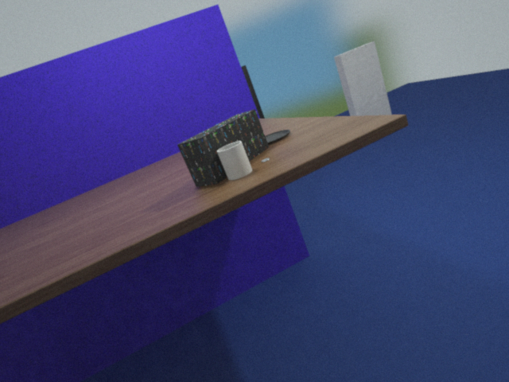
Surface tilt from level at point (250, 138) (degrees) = 90
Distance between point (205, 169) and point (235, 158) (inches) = 3
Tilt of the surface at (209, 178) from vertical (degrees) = 0
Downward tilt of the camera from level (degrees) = 18
